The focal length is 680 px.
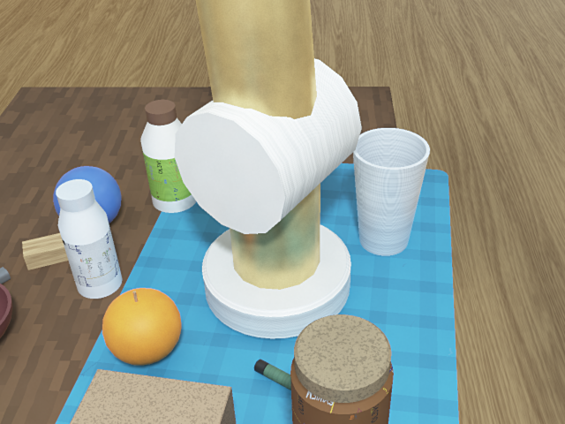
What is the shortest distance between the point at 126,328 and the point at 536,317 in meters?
1.348

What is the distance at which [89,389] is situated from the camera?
1.566ft

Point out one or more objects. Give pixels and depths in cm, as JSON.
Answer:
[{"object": "block", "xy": [44, 251], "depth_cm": 66.4}, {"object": "cup", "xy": [387, 186], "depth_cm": 60.5}, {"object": "bottle", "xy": [162, 158], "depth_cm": 69.1}]

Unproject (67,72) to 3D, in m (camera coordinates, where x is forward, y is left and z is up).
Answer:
(2.782, 0.875, 0.566)

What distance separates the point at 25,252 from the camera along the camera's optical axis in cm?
66.4

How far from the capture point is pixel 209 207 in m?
0.537

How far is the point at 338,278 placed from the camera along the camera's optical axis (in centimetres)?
59.4

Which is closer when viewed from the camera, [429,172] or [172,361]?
[172,361]

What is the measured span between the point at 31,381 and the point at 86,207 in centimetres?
14.9

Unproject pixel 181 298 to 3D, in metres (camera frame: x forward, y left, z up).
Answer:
(0.631, 0.094, -0.080)

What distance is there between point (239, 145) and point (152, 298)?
0.157 m

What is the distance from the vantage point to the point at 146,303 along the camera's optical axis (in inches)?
21.49

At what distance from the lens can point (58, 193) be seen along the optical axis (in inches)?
22.80

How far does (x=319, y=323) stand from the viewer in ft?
1.306

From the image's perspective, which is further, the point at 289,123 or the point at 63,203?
the point at 63,203

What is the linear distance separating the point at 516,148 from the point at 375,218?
1760 millimetres

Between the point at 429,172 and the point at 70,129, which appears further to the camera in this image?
the point at 70,129

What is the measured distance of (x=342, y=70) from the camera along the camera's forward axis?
273.3 centimetres
